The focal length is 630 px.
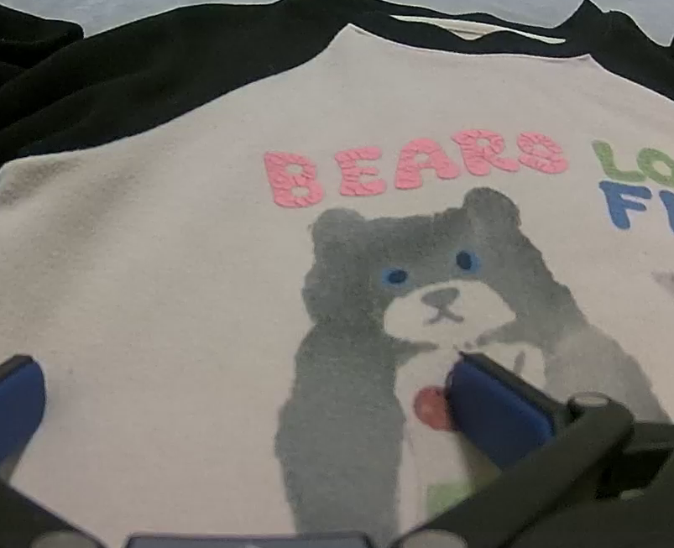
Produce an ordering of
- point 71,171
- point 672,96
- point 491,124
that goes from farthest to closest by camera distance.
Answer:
point 672,96 > point 491,124 > point 71,171

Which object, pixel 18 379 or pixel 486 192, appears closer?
pixel 18 379

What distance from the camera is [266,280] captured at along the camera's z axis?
0.175m

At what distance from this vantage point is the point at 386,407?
148 mm

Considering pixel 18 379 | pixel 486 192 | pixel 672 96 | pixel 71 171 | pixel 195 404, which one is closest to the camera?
pixel 18 379

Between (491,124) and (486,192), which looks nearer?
(486,192)

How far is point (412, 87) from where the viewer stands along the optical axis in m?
0.254

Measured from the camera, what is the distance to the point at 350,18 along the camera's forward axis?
0.957 feet

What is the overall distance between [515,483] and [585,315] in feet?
0.339

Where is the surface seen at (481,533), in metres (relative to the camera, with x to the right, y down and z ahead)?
(0.018, 0.031, 0.069)

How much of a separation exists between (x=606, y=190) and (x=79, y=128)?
187 millimetres

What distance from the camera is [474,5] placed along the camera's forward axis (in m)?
0.357

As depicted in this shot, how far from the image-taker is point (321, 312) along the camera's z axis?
0.555 feet

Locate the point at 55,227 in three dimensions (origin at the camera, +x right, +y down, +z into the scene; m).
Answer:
(-0.082, -0.013, 0.171)

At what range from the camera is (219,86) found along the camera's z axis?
0.786 ft

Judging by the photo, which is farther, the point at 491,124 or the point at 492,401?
the point at 491,124

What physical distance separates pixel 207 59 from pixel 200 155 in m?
0.069

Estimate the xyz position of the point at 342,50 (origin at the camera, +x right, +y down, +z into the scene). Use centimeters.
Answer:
(0.4, -10.1, 27.4)

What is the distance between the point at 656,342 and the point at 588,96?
142mm

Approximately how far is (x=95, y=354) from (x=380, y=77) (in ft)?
0.565

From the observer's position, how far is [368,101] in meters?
0.245

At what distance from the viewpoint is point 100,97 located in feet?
0.675
